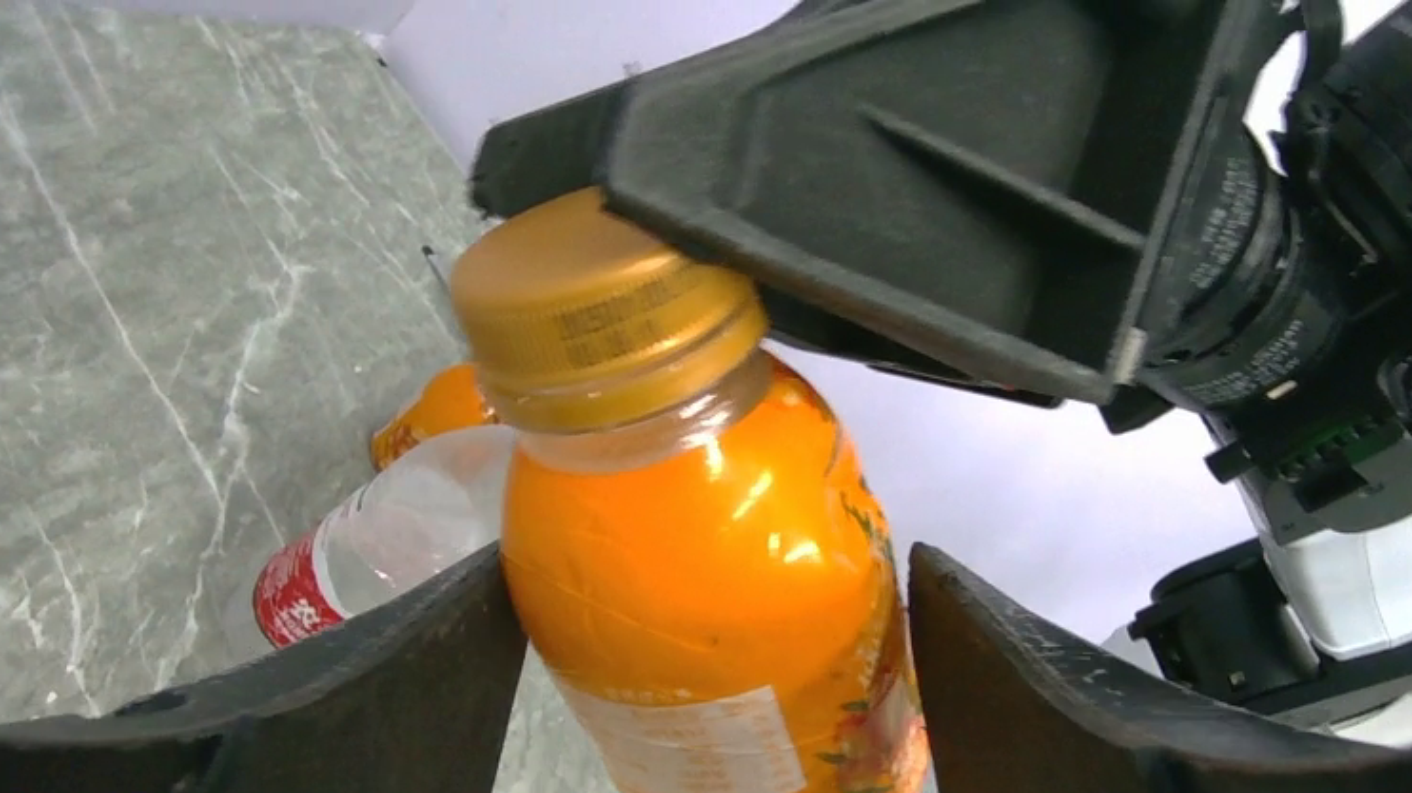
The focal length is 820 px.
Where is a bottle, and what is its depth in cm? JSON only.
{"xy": [703, 560], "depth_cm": 10.9}
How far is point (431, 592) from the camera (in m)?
0.11
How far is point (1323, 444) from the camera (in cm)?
22.0
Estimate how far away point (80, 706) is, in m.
0.34
